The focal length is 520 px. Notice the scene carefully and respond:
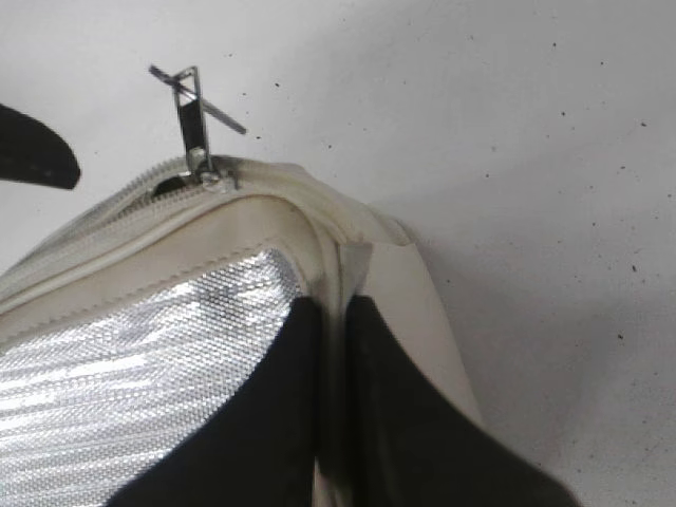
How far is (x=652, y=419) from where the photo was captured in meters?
0.196

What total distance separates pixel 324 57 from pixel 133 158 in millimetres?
112

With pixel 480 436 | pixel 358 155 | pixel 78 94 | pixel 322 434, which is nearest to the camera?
pixel 480 436

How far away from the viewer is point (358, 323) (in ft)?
0.339

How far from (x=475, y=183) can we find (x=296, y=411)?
0.524ft

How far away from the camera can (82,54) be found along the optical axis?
0.278 m

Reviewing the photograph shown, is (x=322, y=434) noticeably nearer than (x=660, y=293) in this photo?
Yes

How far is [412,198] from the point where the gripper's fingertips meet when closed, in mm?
115

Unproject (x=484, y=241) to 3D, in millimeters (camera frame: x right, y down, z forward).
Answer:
(59, 3, 214)

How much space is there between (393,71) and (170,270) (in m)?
0.142

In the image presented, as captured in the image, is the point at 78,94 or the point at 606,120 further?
the point at 78,94

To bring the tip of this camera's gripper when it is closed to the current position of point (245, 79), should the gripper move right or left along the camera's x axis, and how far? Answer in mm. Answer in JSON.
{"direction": "left", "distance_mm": 44}

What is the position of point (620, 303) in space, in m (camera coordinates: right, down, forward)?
(0.107, 0.026, 0.199)

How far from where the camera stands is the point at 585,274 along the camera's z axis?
0.665 ft

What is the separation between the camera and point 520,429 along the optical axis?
0.210 m

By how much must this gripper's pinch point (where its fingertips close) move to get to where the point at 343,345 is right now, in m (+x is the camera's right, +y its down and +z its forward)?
(0.002, -0.002, -0.013)

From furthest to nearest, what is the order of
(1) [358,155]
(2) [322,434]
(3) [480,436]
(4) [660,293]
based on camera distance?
(1) [358,155], (4) [660,293], (2) [322,434], (3) [480,436]

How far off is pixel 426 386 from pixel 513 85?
0.536 ft

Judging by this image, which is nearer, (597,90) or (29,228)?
(597,90)

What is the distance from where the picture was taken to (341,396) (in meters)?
0.103

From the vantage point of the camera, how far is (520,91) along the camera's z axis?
8.27 inches

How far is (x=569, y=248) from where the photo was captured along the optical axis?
0.671ft

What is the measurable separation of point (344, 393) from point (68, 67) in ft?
0.855

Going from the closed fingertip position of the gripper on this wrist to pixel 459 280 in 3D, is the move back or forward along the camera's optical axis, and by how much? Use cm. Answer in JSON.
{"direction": "forward", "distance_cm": 9.6}

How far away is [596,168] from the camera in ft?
0.661

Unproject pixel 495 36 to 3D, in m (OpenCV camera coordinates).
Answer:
(0.064, -0.081, 0.213)
